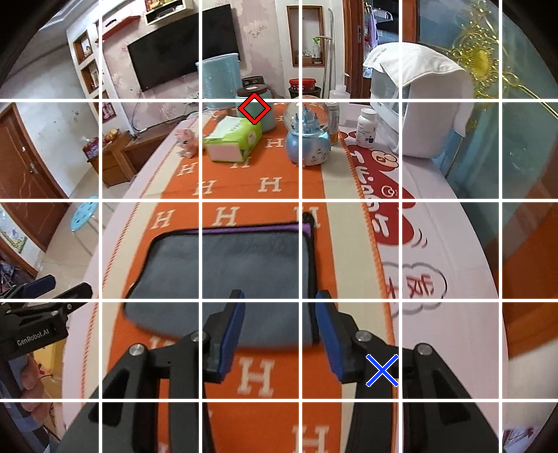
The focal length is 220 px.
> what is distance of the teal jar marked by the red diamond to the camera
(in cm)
50.0
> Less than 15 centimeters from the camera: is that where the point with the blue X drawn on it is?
yes
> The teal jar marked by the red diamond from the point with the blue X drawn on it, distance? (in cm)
60.7
